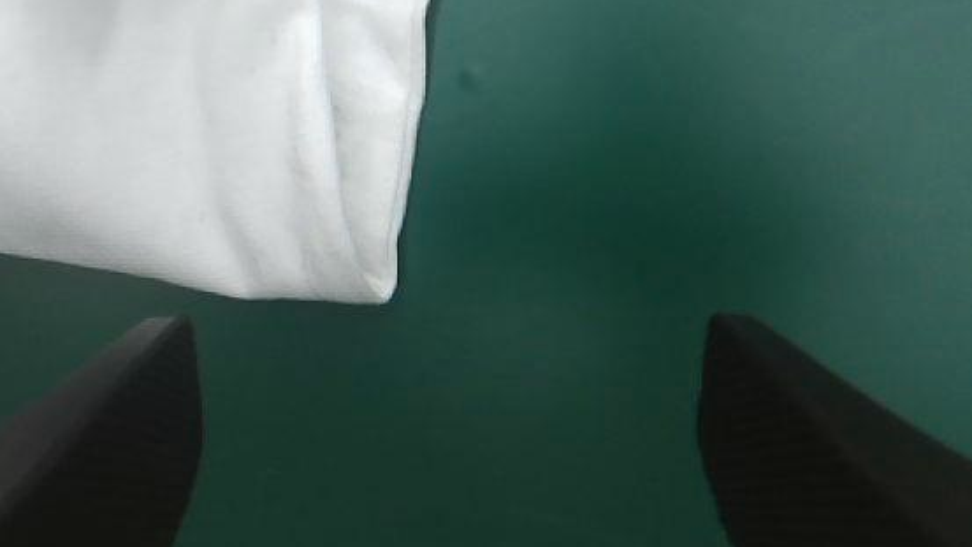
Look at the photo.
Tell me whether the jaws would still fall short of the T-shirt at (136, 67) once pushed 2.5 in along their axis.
yes

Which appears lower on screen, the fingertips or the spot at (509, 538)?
the spot at (509, 538)

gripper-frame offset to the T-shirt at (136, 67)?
left 0.068 m, then up 0.022 m, then forward 0.084 m

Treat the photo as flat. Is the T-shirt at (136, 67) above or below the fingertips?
above

